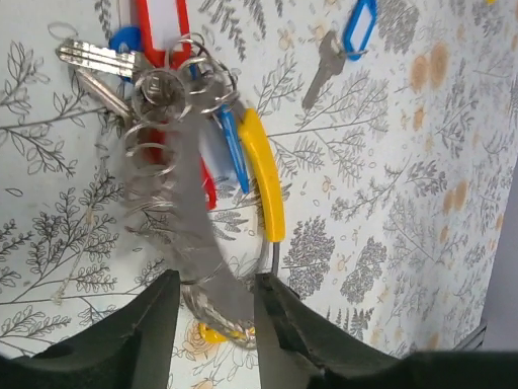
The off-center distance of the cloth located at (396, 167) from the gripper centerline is 15.3 centimeters to the right.
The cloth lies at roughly 33.9 centimeters from the camera.
